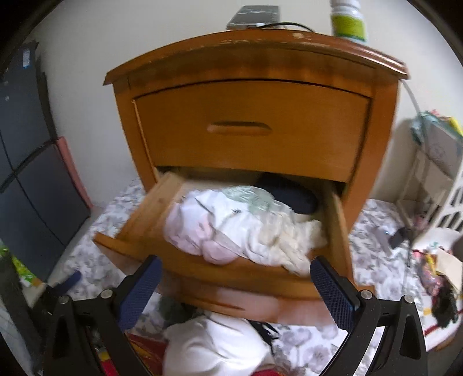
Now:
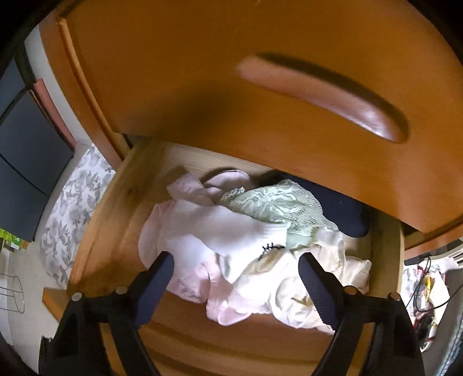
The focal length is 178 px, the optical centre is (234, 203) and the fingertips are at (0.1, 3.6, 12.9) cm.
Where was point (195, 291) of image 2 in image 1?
[197, 246]
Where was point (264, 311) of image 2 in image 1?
[242, 255]
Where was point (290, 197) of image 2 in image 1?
[250, 192]
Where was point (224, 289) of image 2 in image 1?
[214, 239]
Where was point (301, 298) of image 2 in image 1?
[265, 243]
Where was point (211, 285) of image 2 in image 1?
[206, 240]
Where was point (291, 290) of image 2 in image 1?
[257, 237]
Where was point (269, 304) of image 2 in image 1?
[244, 249]
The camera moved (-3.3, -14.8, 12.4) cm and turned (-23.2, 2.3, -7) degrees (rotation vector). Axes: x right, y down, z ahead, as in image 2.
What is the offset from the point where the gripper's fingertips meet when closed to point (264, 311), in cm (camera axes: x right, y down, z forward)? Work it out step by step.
Same point in image 1: (242, 255)
Lens distortion: too large to triangulate
Estimated depth ≈ 16.8 cm
Right of the camera ≈ 3.3 cm
Down from the camera ≈ 11.9 cm
From the fingertips = (right, down, depth) − fingertips = (3.3, 11.9, 16.8) − (0.1, 3.6, 12.9) = (3.2, 8.3, 3.9) cm
Would the fingertips close on that exact spot? no
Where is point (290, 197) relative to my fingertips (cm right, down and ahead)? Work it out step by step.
Same point in image 1: (250, 192)
Lens distortion: small
Without the rotation = (250, 192) rotated by (23.2, -2.3, 7) degrees = (250, 116)
Disparity in y = 116 − 197 = -81 px
Pixels from centre = 116 − 203 = -87 px
Depth = (focal length × move down − pixels from centre × move ahead) / disparity = (178 × (-14.8) − (-87) × 12.4) / (-81) = (-2634.4 − (-1078.8)) / (-81) = -1555.6 / (-81) = 19.2 cm
Right of the camera ≈ 6.2 cm
Down from the camera ≈ -0.7 cm
From the fingertips = (right, down, depth) − fingertips = (6.2, -0.7, 19.2) − (0.1, 3.6, 12.9) = (6.1, -4.3, 6.3) cm
Would the fingertips close on that exact spot? no
